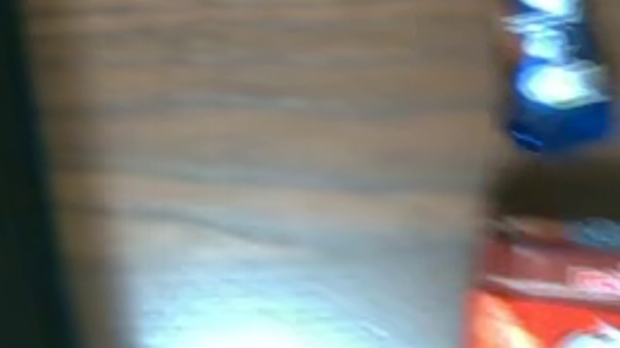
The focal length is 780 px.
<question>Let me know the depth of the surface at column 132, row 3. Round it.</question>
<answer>~10 in.</answer>
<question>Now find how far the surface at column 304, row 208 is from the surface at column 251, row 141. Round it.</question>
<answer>~1 in.</answer>
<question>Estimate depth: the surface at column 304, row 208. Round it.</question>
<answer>~10 in.</answer>
